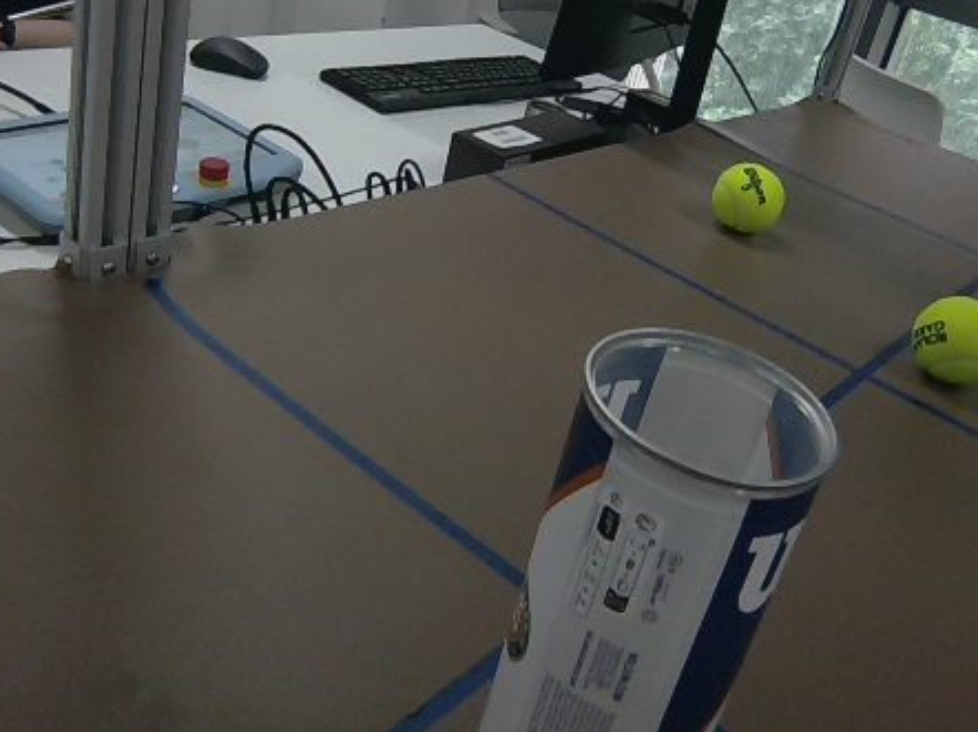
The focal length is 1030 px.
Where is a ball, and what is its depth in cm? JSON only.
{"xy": [956, 335], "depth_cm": 80.4}
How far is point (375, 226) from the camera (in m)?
0.840
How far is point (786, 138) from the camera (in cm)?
134.3
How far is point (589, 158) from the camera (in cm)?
111.0
